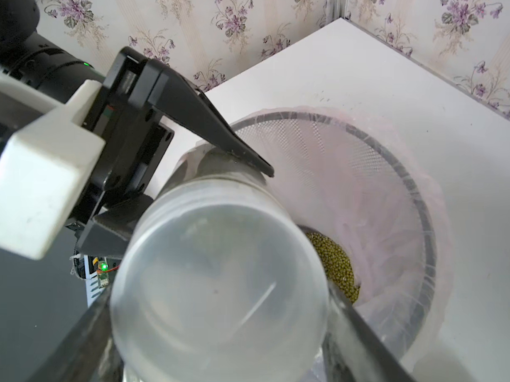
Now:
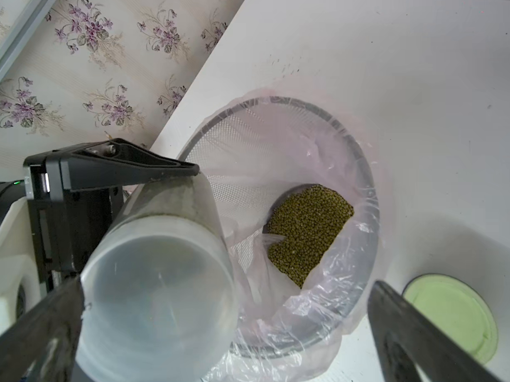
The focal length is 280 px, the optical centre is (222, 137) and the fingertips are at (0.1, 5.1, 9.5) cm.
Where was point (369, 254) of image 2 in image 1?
[409, 333]
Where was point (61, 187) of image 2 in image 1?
[146, 97]
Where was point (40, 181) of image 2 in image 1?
[123, 78]
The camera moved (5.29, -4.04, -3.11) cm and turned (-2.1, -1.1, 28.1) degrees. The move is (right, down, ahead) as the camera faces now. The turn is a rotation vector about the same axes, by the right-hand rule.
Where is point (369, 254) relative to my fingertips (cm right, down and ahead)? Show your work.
In image 1: (409, 333)
Lens distortion: small
With the camera's turn undone = (409, 333) rotated by (2.1, 1.1, -28.1) degrees = (481, 210)
Disparity in x = 481 - 369 = 112 px
Pixels from centre = 481 - 222 = 259 px
Depth = (focal length * move right - pixels from centre * move ahead) / disparity = (280 * 5.29 - 259 * (-3.11)) / 112 = (1481.2 - (-805.49)) / 112 = 2286.69 / 112 = 20.4 cm
Right of the camera ~ 10.7 cm
Down from the camera ~ 8.0 cm
From the fingertips = (right, down, depth) - fingertips = (10.7, 8.0, 20.4) - (0.1, 5.1, 9.5) = (10.6, 2.9, 10.9) cm
Between the fingers? no
